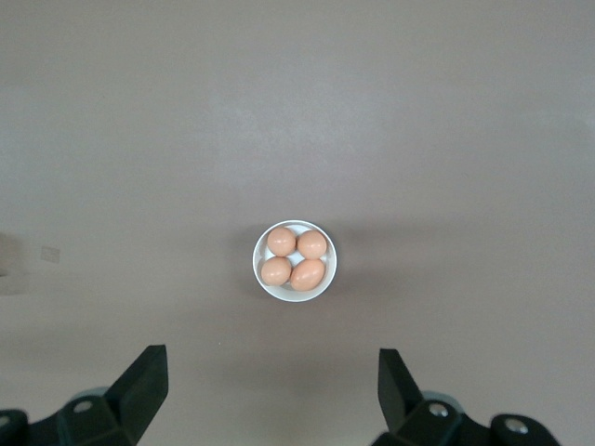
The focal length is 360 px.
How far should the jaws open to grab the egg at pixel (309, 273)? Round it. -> My estimate is 5 centimetres.
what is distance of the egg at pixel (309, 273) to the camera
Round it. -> It's about 51 centimetres away.
